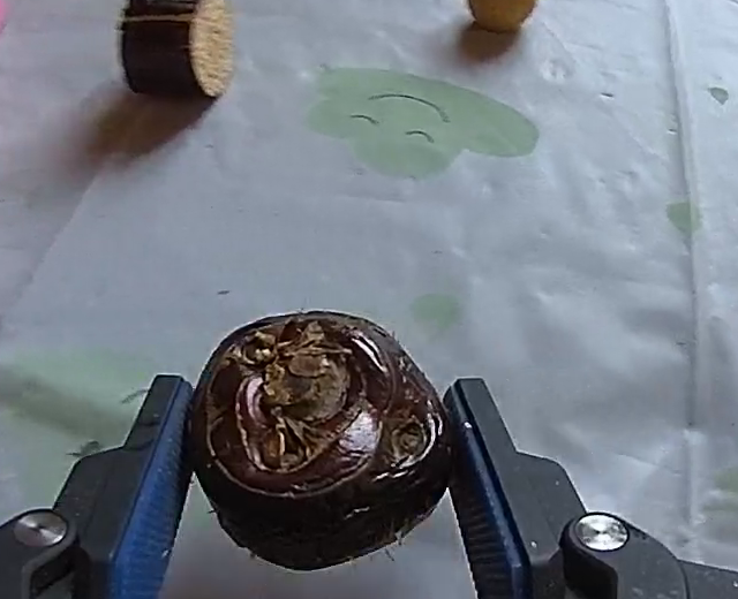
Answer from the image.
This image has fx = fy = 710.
From the camera, how far is the surface at (x=670, y=527) in metres? Round it. Return JSON.
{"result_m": 0.14}
how far the surface at (x=483, y=403) from the surface at (x=670, y=527)
Report lengths in metres. Round it. Return JSON.
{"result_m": 0.06}
Relative to the camera, is the surface at (x=676, y=57) farther off than the surface at (x=412, y=353)? Return JSON.
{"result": true}
What is the depth value of the surface at (x=637, y=89) in metres? Round it. Return JSON.
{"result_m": 0.21}
what is distance between the surface at (x=412, y=353) and the surface at (x=29, y=368)
Report lengths in metres. Round it. Return JSON.
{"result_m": 0.09}
At what distance from the camera does the surface at (x=483, y=403) appear in metres? Round it. Return JSON.
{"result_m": 0.11}
Is the surface at (x=723, y=98) nearer the camera than the surface at (x=29, y=368), or is it the reverse? Return JSON.
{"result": "surface at (x=29, y=368)"}
